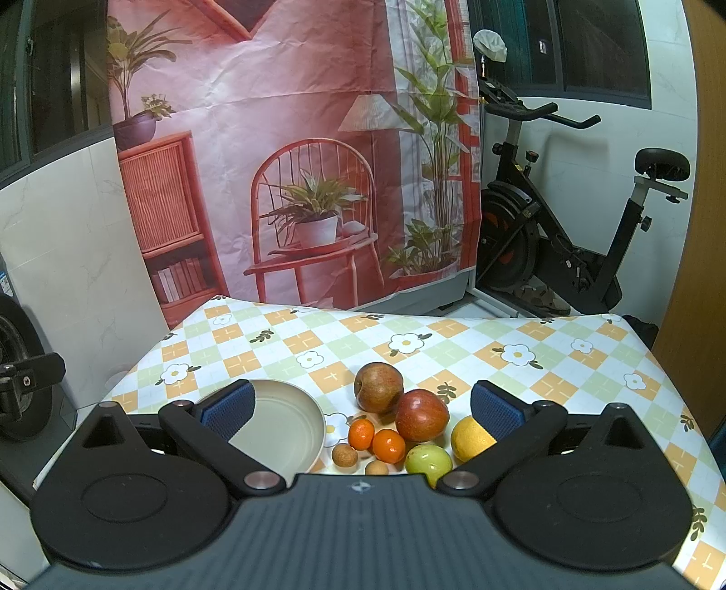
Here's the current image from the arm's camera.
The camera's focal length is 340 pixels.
Looking at this photo, is the point at (433, 139) or the point at (483, 176) farther from where the picture was taken?
the point at (483, 176)
Checking: how far is the point at (544, 356) from my camera right now?
468 mm
I'd like to know how much farther the point at (573, 258) is than the point at (139, 366) from where the camera is.
420 mm
In this picture, how far from the camera is the point at (475, 223)?
1338 mm
Along the viewing direction, how far away is the point at (504, 113)?
966 mm
Tell me the distance between the point at (504, 113) and the point at (483, 176).
395 mm
